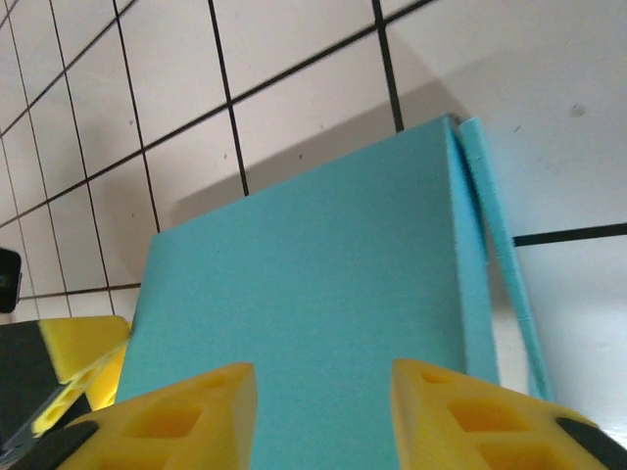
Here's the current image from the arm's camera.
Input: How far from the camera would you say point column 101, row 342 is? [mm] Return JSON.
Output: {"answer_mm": 204}
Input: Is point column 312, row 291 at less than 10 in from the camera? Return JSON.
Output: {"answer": true}
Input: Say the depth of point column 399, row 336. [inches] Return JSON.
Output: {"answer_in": 4.5}
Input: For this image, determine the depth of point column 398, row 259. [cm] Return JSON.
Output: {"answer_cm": 12.3}
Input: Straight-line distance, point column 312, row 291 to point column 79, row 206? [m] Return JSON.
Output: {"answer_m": 0.317}
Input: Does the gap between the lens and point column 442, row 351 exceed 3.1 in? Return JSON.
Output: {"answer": true}
